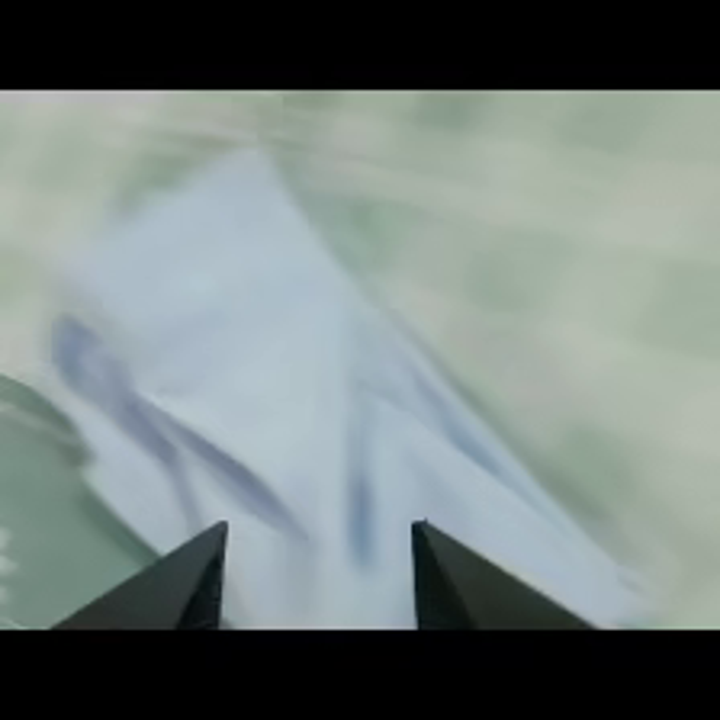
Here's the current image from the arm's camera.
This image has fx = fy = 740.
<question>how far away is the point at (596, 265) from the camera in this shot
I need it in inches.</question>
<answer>roughly 12.3 inches</answer>
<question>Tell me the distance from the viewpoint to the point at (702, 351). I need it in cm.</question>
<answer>roughly 29.3 centimetres</answer>
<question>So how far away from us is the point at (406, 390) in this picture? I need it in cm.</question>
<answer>roughly 35.0 centimetres</answer>
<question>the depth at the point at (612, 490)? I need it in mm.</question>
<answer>roughly 309 millimetres</answer>
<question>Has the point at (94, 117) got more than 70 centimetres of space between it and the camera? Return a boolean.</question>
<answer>false</answer>
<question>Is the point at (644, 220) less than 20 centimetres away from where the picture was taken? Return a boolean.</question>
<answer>false</answer>
